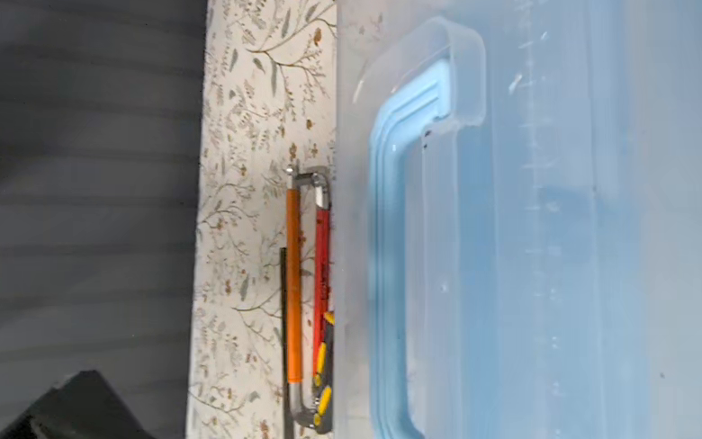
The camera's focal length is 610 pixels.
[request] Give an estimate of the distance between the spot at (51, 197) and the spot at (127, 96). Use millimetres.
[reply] around 147 millimetres
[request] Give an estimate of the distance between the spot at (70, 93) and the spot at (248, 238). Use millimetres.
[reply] around 322 millimetres
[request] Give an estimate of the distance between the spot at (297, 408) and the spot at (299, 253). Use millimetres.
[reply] around 125 millimetres
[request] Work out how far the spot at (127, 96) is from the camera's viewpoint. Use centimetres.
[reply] around 84.3 centimetres
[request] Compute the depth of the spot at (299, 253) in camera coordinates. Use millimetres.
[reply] around 566 millimetres
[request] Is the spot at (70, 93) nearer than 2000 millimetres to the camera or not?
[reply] yes
